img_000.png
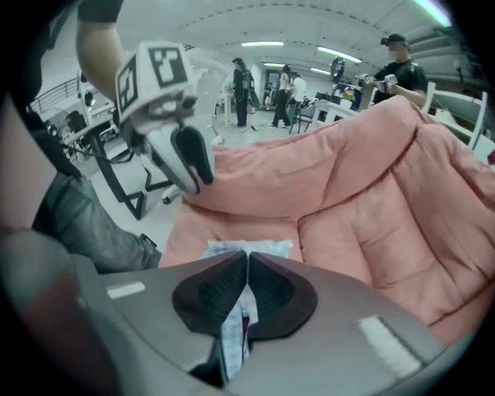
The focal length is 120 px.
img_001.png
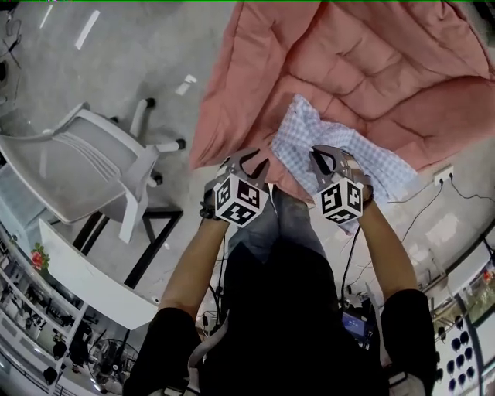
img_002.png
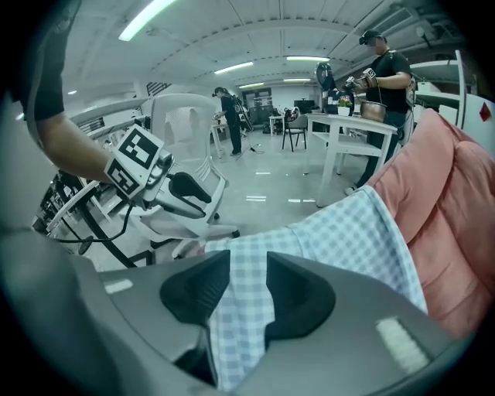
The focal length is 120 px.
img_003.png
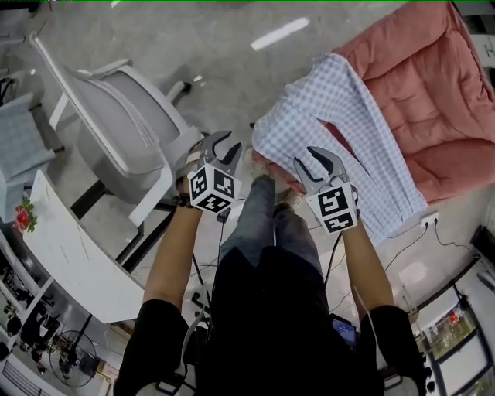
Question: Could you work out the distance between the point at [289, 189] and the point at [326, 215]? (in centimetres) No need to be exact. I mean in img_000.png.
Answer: 13 cm or so.

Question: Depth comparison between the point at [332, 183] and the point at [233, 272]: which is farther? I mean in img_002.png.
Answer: The point at [332, 183] is farther.

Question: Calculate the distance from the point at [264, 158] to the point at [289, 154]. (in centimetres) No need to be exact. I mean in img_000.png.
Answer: roughly 6 cm

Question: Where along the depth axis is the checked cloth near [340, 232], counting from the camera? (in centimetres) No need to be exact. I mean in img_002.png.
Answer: 17 cm, roughly.

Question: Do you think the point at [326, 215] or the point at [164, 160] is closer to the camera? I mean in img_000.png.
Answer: It looks like the point at [164, 160] is nearer.

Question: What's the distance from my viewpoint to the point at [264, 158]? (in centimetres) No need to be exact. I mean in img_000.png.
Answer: Close to 27 cm.

